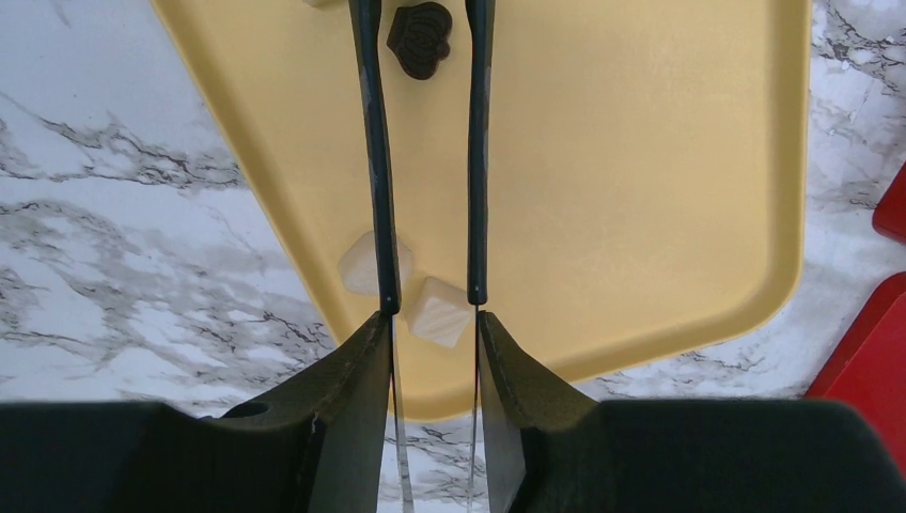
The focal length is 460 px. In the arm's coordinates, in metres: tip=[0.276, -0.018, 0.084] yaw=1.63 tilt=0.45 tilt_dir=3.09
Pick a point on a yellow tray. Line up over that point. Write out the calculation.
Yellow tray: pixel (650, 90)
Spot straight below the gripper: (431, 240)
Gap right in the picture ≈ 0.090 m
Gap up in the picture ≈ 0.066 m
Picture right, in the arm's axes = (cos(yaw), sin(yaw)) = (cos(1.63), sin(1.63)) = (-0.059, 0.998)
Picture up, in the arm's axes = (-sin(yaw), cos(yaw)) = (-0.998, -0.059)
Move = gap right · picture right + gap up · picture up = 0.090 · (-0.059, 0.998) + 0.066 · (-0.998, -0.059) = (-0.071, 0.086) m
New position = tip + move = (0.276, -0.018) + (-0.071, 0.086) = (0.205, 0.068) m
Length of the move = √((-0.071)² + 0.086²) = 0.112 m
Already lined up (within 0.02 m)? 0.112 ≥ 0.02, so no
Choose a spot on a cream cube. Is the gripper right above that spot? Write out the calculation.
Cream cube: pixel (438, 317)
Spot straight below the gripper: (431, 240)
Gap right in the picture ≈ 0.002 m
Gap up in the picture ≈ -0.032 m
Picture right, in the arm's axes = (cos(yaw), sin(yaw)) = (cos(1.63), sin(1.63)) = (-0.059, 0.998)
Picture up, in the arm's axes = (-sin(yaw), cos(yaw)) = (-0.998, -0.059)
Move = gap right · picture right + gap up · picture up = 0.002 · (-0.059, 0.998) + (-0.032) · (-0.998, -0.059) = (0.032, 0.004) m
New position = tip + move = (0.276, -0.018) + (0.032, 0.004) = (0.308, -0.014) m
Length of the move = √(0.032² + 0.004²) = 0.032 m
Lined up (within 0.02 m)? 0.032 ≥ 0.02, so no
